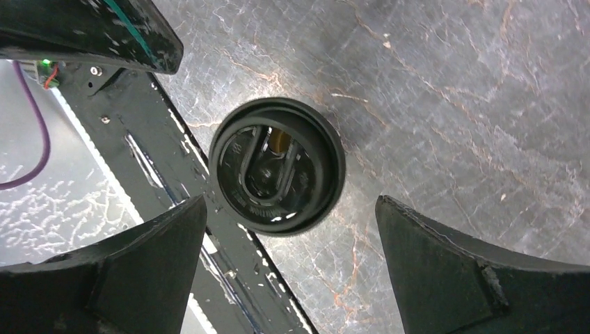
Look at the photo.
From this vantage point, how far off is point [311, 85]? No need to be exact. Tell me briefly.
Around 0.28 m.
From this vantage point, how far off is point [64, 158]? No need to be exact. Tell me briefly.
Around 0.38 m.
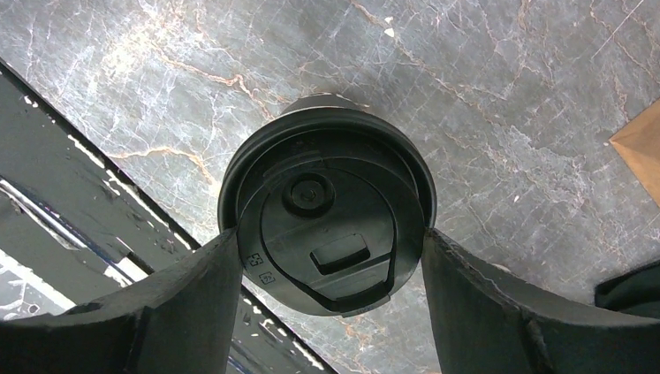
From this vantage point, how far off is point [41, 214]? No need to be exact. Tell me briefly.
Around 0.29 m.
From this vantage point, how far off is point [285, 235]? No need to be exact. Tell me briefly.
Around 0.14 m.
